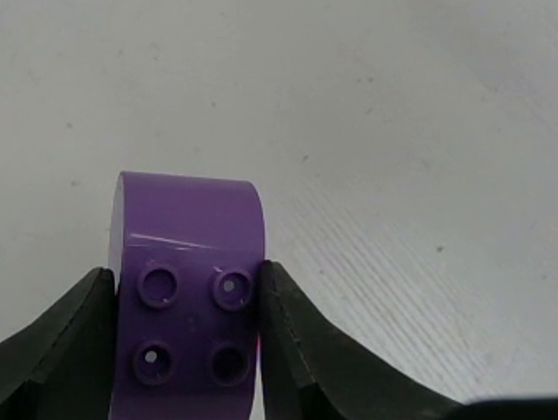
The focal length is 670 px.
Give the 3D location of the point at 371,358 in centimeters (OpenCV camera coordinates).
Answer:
(1.3, 2.0, 9.4)

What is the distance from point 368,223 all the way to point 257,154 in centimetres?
7.2

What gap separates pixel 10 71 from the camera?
38.0 cm

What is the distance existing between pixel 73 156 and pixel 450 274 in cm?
21.8

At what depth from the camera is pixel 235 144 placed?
14.77 inches

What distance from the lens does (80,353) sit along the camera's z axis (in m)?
0.102

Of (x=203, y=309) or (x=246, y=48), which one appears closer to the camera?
(x=203, y=309)

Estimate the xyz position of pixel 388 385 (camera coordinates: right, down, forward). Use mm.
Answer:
(13, 21, 83)

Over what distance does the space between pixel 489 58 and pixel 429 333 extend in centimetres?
15.9

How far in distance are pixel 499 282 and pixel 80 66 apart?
264 mm

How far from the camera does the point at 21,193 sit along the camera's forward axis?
0.366 meters

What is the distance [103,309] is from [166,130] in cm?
26.2

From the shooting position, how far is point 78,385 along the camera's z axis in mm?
100

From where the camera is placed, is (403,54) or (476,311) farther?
(403,54)

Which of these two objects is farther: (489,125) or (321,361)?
(489,125)

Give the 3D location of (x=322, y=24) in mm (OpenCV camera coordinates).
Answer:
(25, -108, 390)

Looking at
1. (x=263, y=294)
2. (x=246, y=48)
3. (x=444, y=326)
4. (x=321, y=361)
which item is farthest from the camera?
(x=246, y=48)

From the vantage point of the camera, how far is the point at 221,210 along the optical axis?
15.1 cm

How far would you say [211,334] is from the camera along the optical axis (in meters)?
0.142

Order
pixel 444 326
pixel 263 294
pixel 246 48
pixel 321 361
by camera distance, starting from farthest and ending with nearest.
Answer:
1. pixel 246 48
2. pixel 444 326
3. pixel 263 294
4. pixel 321 361

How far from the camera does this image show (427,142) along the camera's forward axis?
37.9 cm

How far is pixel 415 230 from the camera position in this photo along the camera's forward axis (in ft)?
1.211

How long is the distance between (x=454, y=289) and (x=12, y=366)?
0.306 meters
